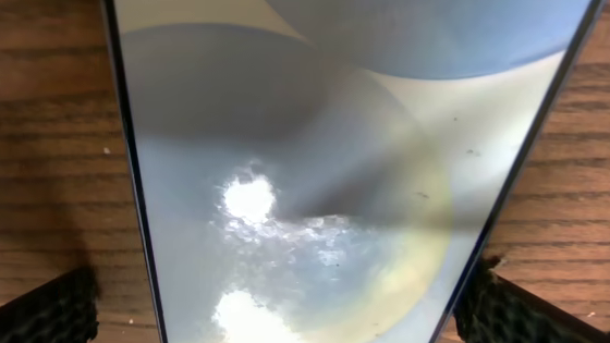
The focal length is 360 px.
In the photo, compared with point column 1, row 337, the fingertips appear higher.
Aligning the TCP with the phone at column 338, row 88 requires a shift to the right.
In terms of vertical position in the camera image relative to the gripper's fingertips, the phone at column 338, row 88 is further up.
